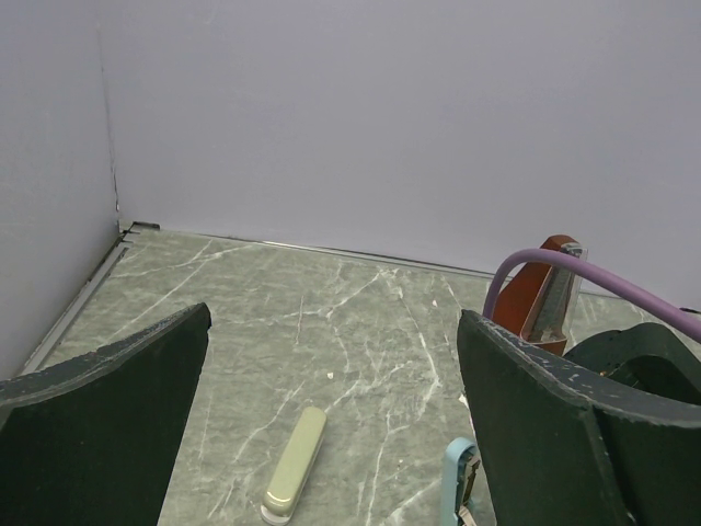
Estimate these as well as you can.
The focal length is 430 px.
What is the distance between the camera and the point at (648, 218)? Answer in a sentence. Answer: The estimated depth of the point at (648, 218) from the camera is 783 millimeters.
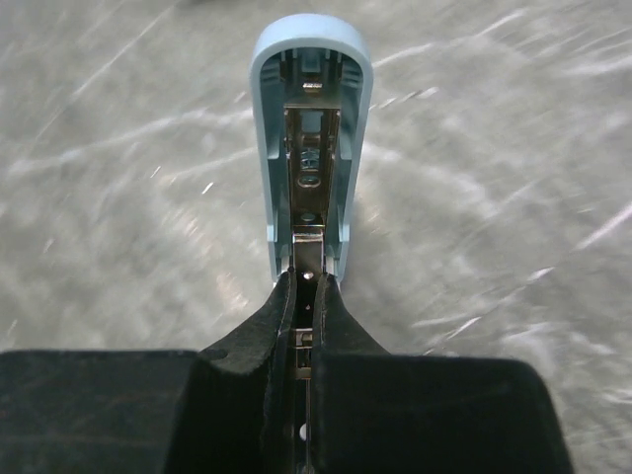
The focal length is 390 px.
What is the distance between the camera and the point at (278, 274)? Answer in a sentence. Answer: The estimated depth of the point at (278, 274) from the camera is 148 millimeters.
